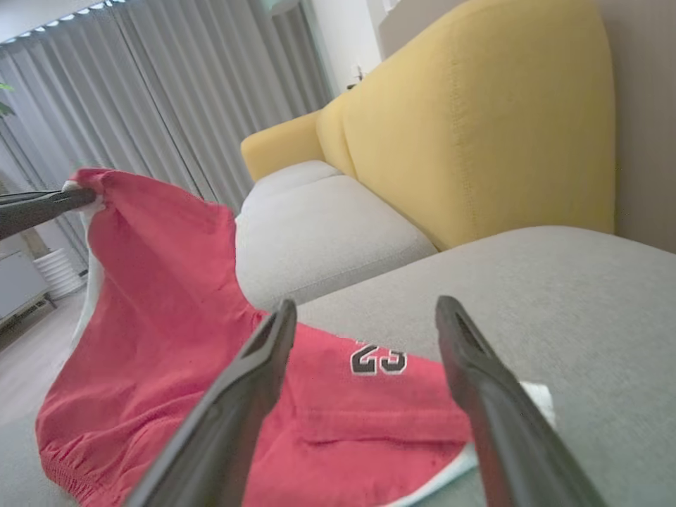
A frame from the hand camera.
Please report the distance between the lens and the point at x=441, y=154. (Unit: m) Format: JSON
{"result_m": 0.598}
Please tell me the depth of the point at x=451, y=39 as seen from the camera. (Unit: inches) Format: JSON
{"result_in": 20.8}
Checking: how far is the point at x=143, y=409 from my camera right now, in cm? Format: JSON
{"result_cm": 28.5}
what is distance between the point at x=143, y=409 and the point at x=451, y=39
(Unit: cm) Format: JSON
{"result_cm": 60.7}
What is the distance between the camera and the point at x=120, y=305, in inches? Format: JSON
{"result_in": 11.9}
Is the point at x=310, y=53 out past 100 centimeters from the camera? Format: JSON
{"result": true}
